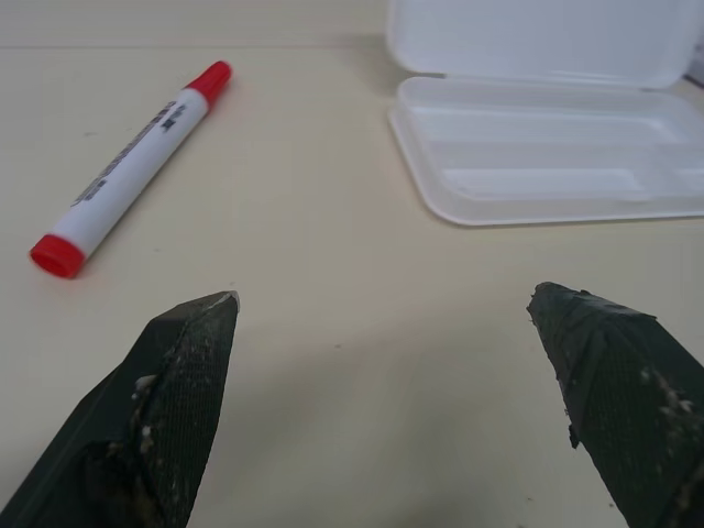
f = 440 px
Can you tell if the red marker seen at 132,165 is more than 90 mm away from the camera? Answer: Yep
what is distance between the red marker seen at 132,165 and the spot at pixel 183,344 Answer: Somewhere around 146 mm.
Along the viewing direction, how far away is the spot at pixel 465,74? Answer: I'd estimate 261 mm.
